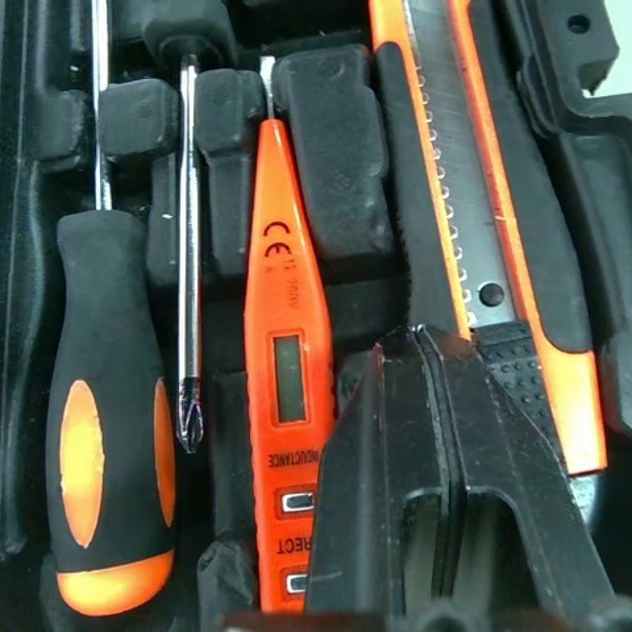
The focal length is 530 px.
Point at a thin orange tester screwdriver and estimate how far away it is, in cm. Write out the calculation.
Location: (290, 357)
Edge pixels: (245, 336), (330, 332)
Apparent size = sqrt((330 - 245)^2 + (336 - 332)^2) = 85 px
Actual size ≈ 1.7 cm
Distance from the camera = focal length * actual size / apparent size = 530 * 1.7 / 85 = 10.6 cm
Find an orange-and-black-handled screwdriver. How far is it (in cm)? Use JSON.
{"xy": [104, 447], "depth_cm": 10.0}
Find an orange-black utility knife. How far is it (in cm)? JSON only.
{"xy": [482, 199], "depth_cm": 11.2}
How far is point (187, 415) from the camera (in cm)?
10.8
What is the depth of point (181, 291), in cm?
11.3
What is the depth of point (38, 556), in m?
0.103
